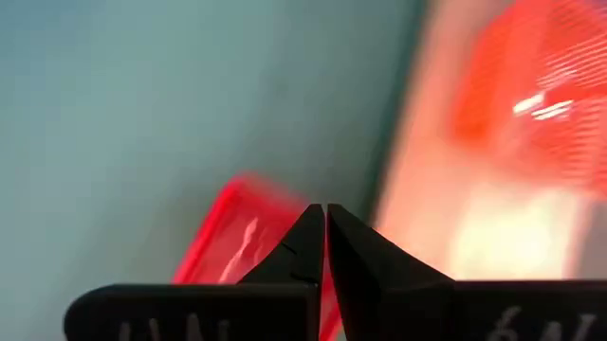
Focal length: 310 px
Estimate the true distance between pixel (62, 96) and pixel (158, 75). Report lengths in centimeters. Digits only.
6.4
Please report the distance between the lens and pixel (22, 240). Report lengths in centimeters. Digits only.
20.7
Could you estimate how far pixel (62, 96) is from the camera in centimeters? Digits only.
20.6
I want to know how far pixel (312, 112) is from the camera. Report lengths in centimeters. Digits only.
24.8
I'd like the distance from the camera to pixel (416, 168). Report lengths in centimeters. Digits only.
22.5
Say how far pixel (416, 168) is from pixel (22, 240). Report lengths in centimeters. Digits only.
27.8
